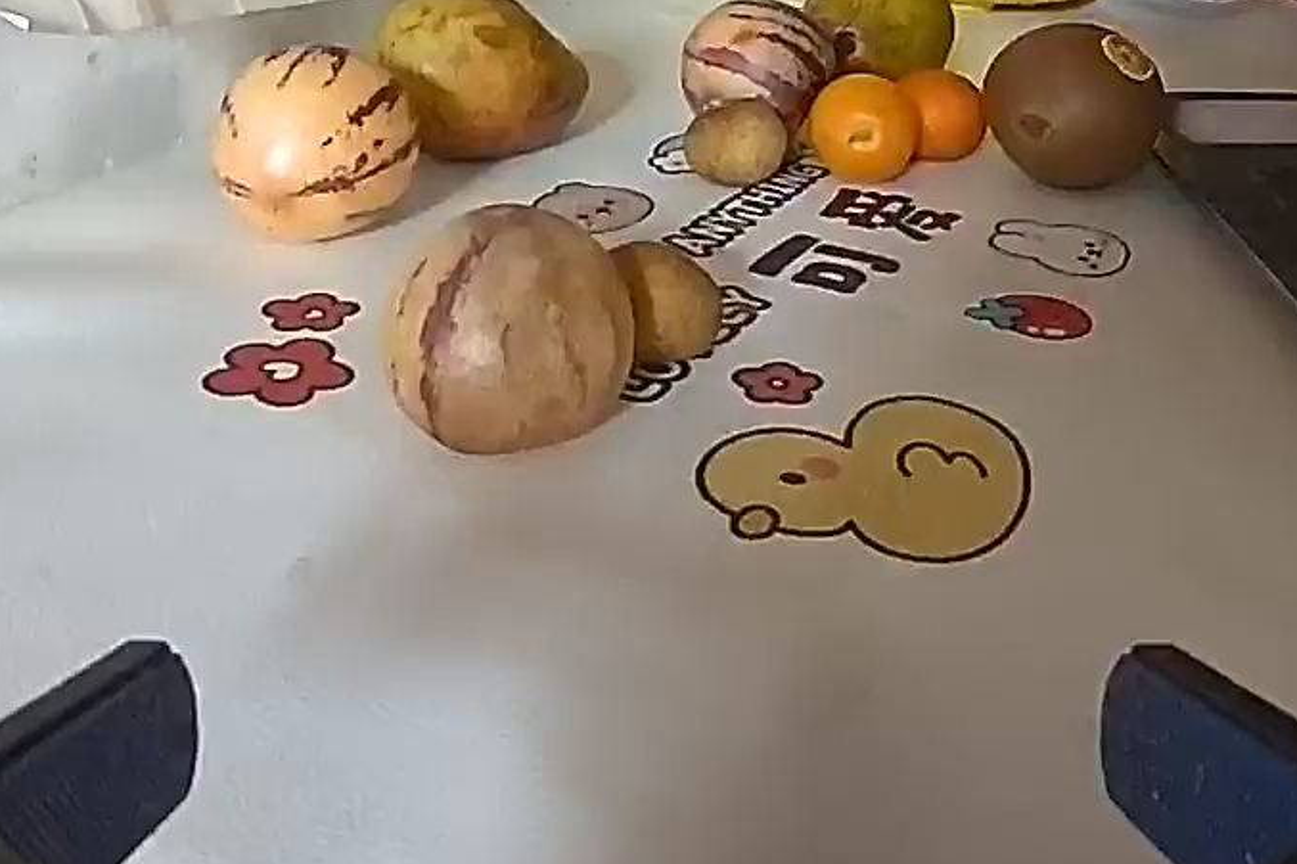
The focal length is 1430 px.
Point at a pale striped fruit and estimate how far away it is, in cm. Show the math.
Location: (317, 142)
Edge pixels: (214, 151), (416, 135)
Size in pixels = √((416 - 214)² + (151 - 135)²) = 203 px
Actual size ≈ 5.1 cm
Distance from the camera = focal length × actual size / size in pixels = 1430 × 5.1 / 203 = 35.9 cm
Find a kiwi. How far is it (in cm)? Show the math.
Location: (1075, 106)
Edge pixels: (1012, 40), (1141, 169)
Size in pixels = √((1141 - 1012)² + (169 - 40)²) = 182 px
Actual size ≈ 5.5 cm
Distance from the camera = focal length × actual size / size in pixels = 1430 × 5.5 / 182 = 43.2 cm
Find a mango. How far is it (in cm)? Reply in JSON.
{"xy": [483, 69], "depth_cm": 39.8}
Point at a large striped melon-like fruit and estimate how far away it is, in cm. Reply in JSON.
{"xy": [510, 328], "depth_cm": 25.4}
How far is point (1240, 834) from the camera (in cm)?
9.7
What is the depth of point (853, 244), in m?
0.378
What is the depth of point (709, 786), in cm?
19.1
